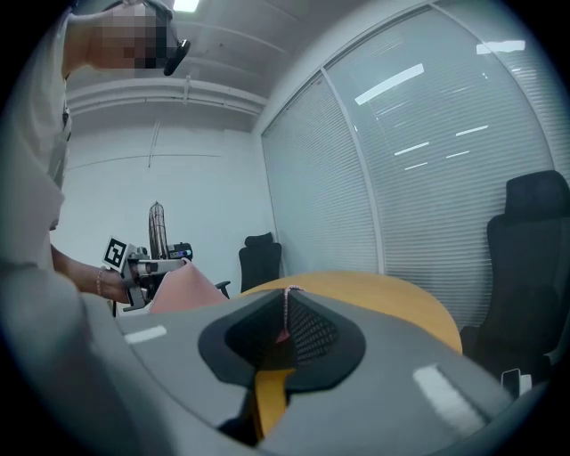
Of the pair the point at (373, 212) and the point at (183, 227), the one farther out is the point at (183, 227).
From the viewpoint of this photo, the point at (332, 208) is 95.1 centimeters away.
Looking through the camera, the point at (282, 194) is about 140.6 centimeters away.
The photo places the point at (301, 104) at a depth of 101.4 centimeters.
